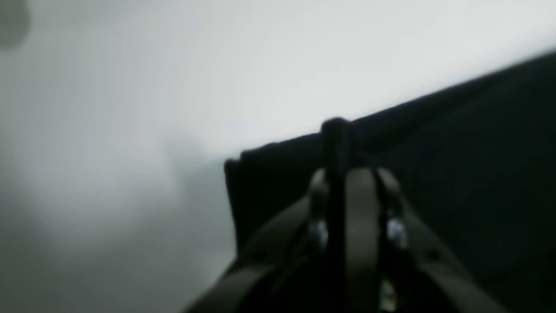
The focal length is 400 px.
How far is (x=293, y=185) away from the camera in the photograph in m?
0.190

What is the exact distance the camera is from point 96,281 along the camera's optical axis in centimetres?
24.2

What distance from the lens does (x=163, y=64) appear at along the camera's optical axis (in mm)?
247

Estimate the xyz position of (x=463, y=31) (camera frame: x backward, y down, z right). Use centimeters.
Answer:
(-18.2, -5.9, 8.7)

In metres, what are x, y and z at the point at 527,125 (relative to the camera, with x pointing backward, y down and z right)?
(-0.157, -0.014, 0.106)

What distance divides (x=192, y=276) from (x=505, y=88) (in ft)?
0.591

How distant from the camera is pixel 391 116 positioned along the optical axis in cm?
18.0

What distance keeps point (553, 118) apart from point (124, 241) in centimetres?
22.7

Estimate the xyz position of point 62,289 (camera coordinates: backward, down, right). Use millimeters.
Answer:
(-250, 78, -124)

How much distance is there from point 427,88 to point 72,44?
21.7cm

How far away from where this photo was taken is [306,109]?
8.10 inches

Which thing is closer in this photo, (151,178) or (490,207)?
(490,207)

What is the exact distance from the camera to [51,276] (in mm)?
255

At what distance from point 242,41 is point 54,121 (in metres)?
0.129

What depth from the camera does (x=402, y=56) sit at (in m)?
0.191

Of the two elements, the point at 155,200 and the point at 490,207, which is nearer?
the point at 490,207

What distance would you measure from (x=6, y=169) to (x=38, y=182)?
2.7 centimetres

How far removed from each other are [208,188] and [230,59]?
0.231 feet

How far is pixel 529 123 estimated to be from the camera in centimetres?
15.6

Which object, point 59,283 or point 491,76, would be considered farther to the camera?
point 59,283

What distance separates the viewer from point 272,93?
0.708 feet
